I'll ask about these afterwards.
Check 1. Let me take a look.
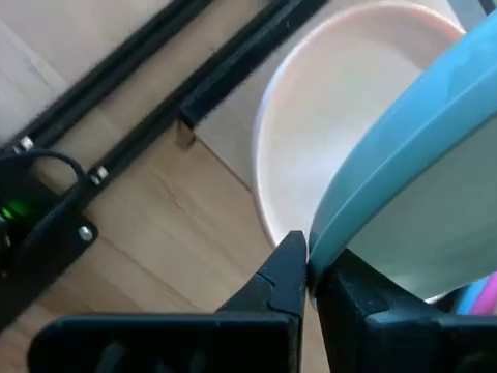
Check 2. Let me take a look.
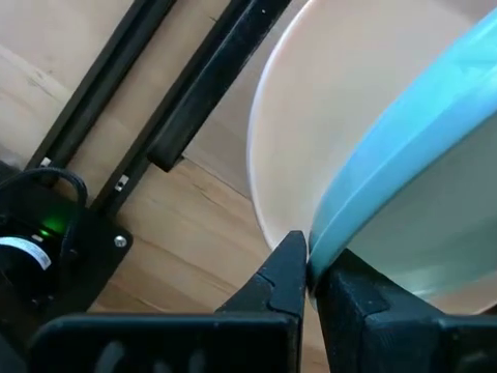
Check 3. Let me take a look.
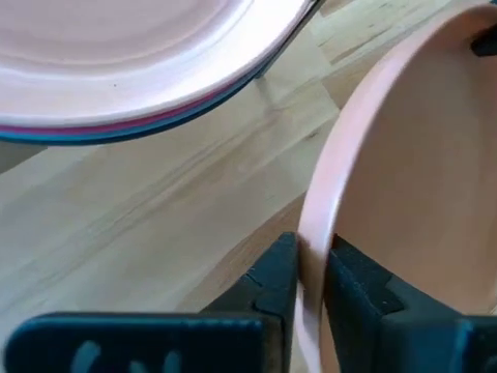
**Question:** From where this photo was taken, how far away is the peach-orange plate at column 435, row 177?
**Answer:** approximately 162 millimeters

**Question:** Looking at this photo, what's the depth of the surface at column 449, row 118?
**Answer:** approximately 153 millimeters

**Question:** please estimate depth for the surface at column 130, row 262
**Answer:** approximately 288 millimeters

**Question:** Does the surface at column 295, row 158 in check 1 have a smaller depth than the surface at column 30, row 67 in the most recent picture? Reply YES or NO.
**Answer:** NO

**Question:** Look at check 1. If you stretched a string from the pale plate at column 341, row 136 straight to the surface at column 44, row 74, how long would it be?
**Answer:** approximately 257 millimeters

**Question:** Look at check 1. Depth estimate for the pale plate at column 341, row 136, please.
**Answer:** approximately 206 millimeters

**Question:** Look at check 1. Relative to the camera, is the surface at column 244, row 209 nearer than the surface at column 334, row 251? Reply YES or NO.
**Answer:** NO

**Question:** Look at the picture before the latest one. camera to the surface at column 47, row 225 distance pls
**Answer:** approximately 290 millimeters

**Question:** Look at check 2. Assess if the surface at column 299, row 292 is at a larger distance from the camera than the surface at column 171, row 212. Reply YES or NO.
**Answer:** NO

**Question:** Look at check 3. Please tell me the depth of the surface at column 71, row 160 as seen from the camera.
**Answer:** approximately 283 millimeters

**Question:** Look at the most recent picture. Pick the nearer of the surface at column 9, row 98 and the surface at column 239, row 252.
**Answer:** the surface at column 9, row 98

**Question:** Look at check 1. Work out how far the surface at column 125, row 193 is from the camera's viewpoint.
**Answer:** approximately 324 millimeters

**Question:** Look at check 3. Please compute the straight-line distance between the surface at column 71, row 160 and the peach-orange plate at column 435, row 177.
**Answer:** approximately 266 millimeters

